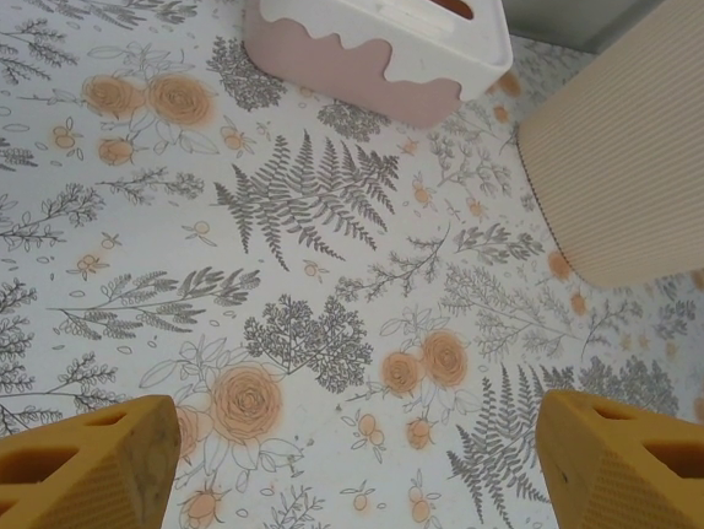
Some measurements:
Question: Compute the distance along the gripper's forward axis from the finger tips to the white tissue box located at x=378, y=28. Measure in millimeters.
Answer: roughly 268 millimeters

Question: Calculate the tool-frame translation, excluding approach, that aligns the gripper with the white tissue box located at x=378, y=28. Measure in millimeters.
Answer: right by 15 millimeters and up by 60 millimeters

